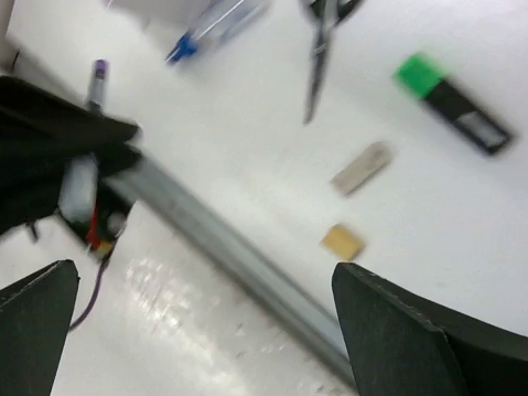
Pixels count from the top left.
Operator: With y pointing up, when moving the mouse from the beige eraser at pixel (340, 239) to the blue cap at pixel (185, 49), is the vertical offset negative or positive?
A. negative
B. positive
Robot: B
Operator: If a loop walks image rows from top to bottom, which of the blue cap at pixel (185, 49) or the beige eraser does it hit last?
A. the beige eraser
B. the blue cap
Robot: A
Operator: When the blue cap at pixel (185, 49) is pulled away from the beige eraser, which side of the blue cap at pixel (185, 49) goes last, left or right?
A. right
B. left
Robot: A
Operator: Which gripper side, left or right, should face away from the beige eraser for a sideways push, as the camera sees it?
A. right
B. left
Robot: B
